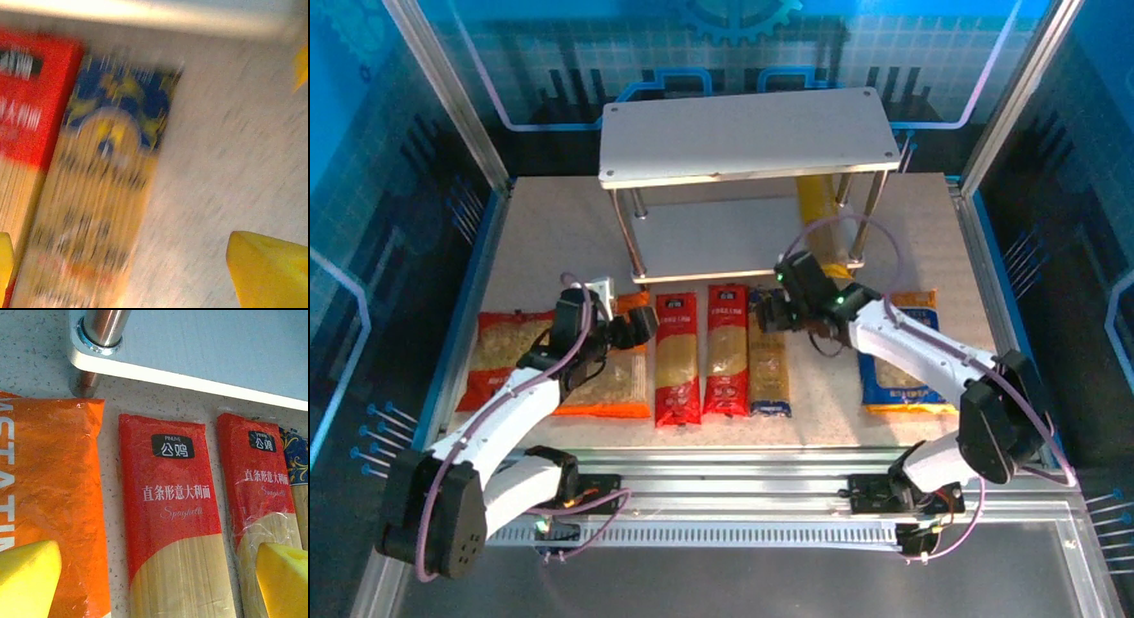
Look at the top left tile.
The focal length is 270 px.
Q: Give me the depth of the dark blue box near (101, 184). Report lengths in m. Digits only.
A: 0.186
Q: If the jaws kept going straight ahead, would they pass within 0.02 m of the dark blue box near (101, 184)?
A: no
